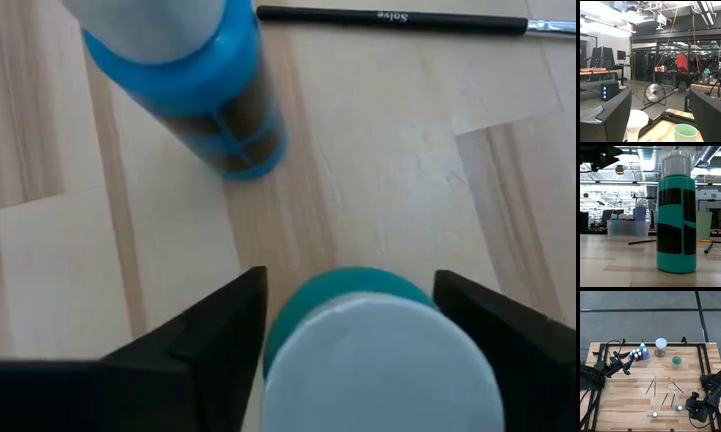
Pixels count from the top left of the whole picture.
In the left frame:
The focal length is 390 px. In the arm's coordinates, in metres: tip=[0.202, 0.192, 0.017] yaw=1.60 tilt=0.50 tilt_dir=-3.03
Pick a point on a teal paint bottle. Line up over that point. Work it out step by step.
Teal paint bottle: at (378, 348)
Spot straight below the gripper: (353, 285)
Gap right in the picture ≈ 0.001 m
Gap up in the picture ≈ -0.007 m
Picture right, in the arm's axes = (cos(yaw), sin(yaw)) = (cos(1.60), sin(1.60)) = (-0.029, 1.000)
Picture up, in the arm's axes = (-sin(yaw), cos(yaw)) = (-1.000, -0.029)
Move = gap right * picture right + gap up * picture up = 0.001 * (-0.029, 1.000) + (-0.007) * (-1.000, -0.029) = (0.007, 0.001) m
New position = tip + move = (0.202, 0.192) + (0.007, 0.001) = (0.209, 0.193) m
Distance to move = sqrt(0.007^2 + 0.001^2) = 0.007 m
Lined up before the move (within 0.02 m)? 0.007 < 0.02, so yes
